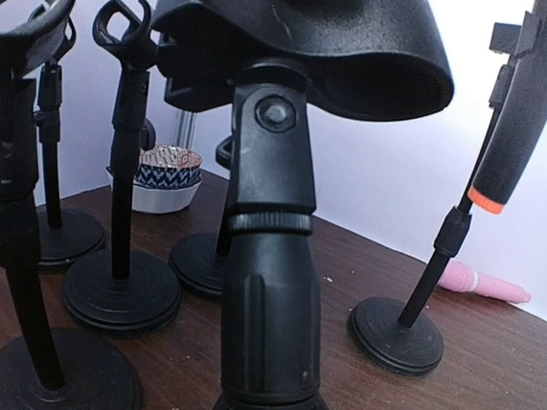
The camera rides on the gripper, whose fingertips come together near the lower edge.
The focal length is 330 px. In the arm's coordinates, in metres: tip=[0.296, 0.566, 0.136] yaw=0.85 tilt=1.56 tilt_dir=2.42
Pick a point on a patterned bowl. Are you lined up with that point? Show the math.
Patterned bowl: at (167, 177)
Going straight down, the gripper lands at: (270, 401)
Error right in the image ≈ -0.126 m
Error up in the image ≈ 0.343 m
Image right, in the arm's axes = (cos(yaw), sin(yaw)) = (cos(0.85), sin(0.85)) = (0.660, 0.751)
Image up, in the arm's axes = (-sin(yaw), cos(yaw)) = (-0.751, 0.660)
Move = error right × image right + error up × image up = -0.126 × (0.660, 0.751) + 0.343 × (-0.751, 0.660) = (-0.341, 0.132) m
New position = tip + move = (0.296, 0.566) + (-0.341, 0.132) = (-0.045, 0.698) m
Length of the move = √((-0.341)² + 0.132²) = 0.366 m
Lined up (within 0.02 m)? 0.366 ≥ 0.02, so no
